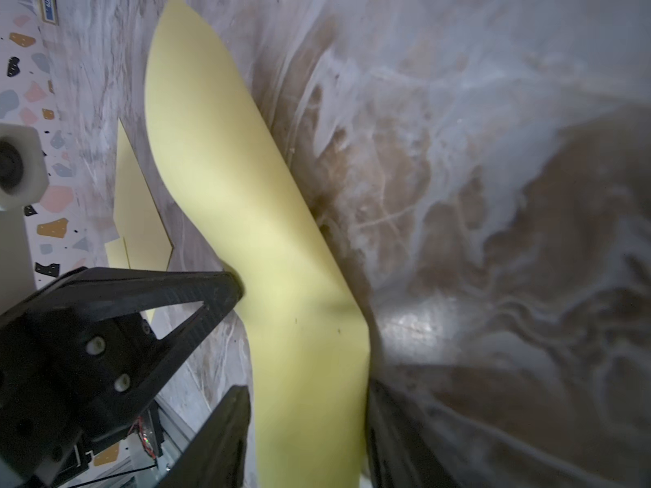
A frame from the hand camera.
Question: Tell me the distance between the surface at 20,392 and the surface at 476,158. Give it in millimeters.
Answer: Looks like 170mm.

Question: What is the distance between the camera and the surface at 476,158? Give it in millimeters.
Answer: 66mm.

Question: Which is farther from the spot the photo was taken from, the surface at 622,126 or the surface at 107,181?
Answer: The farther one is the surface at 107,181.

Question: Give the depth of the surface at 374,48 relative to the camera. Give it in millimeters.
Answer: Around 77mm.

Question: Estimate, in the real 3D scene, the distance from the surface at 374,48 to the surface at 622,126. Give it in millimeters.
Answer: It comes to 56mm.

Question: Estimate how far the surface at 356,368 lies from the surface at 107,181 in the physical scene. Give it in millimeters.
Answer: It's about 386mm.

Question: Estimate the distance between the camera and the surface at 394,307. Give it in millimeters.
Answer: The surface at 394,307 sits about 87mm away.

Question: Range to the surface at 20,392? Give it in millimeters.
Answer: About 97mm.

